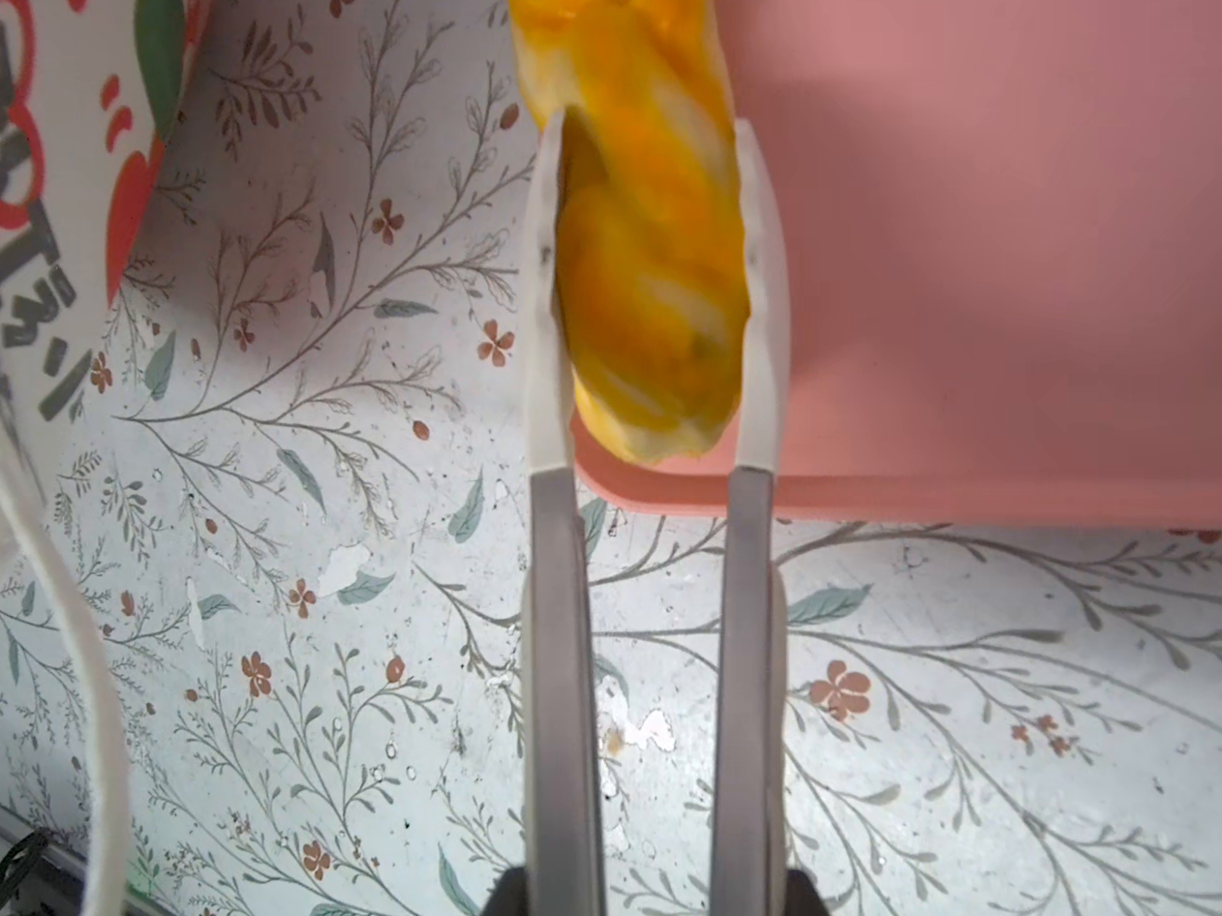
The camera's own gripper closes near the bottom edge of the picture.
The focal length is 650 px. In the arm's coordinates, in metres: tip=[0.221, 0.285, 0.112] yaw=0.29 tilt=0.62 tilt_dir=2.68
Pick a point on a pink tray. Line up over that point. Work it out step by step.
Pink tray: pixel (1190, 223)
Spot straight below the gripper: (651, 906)
Error right in the picture ≈ 0.077 m
Error up in the picture ≈ 0.108 m
Picture right, in the arm's axes = (cos(yaw), sin(yaw)) = (cos(0.29), sin(0.29)) = (0.958, 0.286)
Picture up, in the arm's axes = (-sin(yaw), cos(yaw)) = (-0.286, 0.958)
Move = error right × picture right + error up × picture up = 0.077 × (0.958, 0.286) + 0.108 × (-0.286, 0.958) = (0.043, 0.125) m
Goal = tip + move = (0.221, 0.285) + (0.043, 0.125) = (0.264, 0.410) m
Distance to move = √(0.043² + 0.125²) = 0.132 m
Lined up before the move (within 0.02 m)? 0.132 ≥ 0.02, so no
